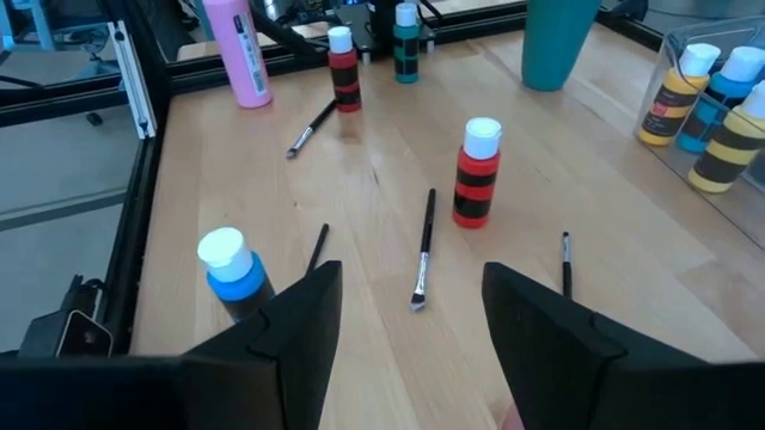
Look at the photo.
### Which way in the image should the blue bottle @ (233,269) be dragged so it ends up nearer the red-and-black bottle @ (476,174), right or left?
right

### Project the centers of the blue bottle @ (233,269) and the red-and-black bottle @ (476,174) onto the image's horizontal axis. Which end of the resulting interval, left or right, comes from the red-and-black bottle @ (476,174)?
right

